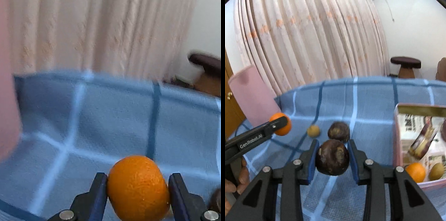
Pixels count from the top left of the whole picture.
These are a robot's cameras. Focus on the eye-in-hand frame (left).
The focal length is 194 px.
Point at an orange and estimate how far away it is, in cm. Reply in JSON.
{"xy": [138, 190], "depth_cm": 10.1}
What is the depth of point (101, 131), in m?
0.247
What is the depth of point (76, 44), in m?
1.000
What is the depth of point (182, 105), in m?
0.272
